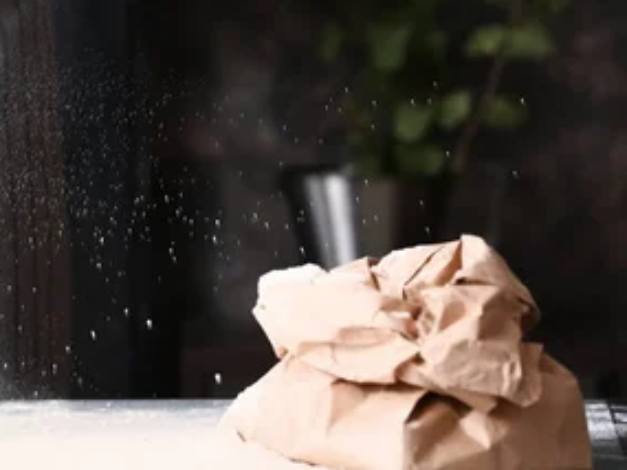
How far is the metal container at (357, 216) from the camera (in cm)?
316.0
